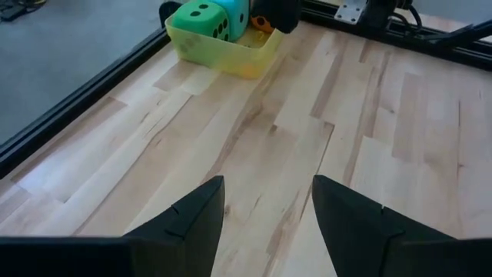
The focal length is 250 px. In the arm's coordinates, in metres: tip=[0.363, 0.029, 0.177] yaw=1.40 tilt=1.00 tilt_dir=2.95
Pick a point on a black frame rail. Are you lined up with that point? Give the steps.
Black frame rail: pixel (93, 85)
Where the gripper would land, going straight down: (251, 269)
Error right in the picture ≈ -0.254 m
Error up in the picture ≈ 0.262 m
Picture right, in the arm's axes = (cos(yaw), sin(yaw)) = (cos(1.40), sin(1.40)) = (0.170, 0.985)
Picture up, in the arm's axes = (-sin(yaw), cos(yaw)) = (-0.985, 0.170)
Move = error right × picture right + error up × picture up = -0.254 × (0.170, 0.985) + 0.262 × (-0.985, 0.170) = (-0.301, -0.206) m
Target = tip + move = (0.363, 0.029) + (-0.301, -0.206) = (0.062, -0.177) m
Distance to move = √((-0.301)² + (-0.206)²) = 0.365 m
Lined up (within 0.02 m)? 0.365 ≥ 0.02, so no
